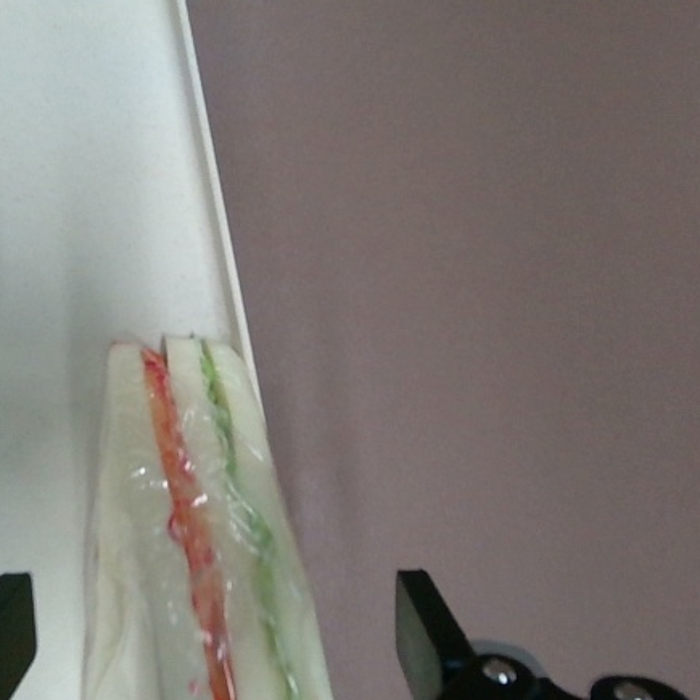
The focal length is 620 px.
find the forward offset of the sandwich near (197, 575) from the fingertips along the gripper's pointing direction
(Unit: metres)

0.039 m

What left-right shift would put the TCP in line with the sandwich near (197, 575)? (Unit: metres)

0.010 m to the left

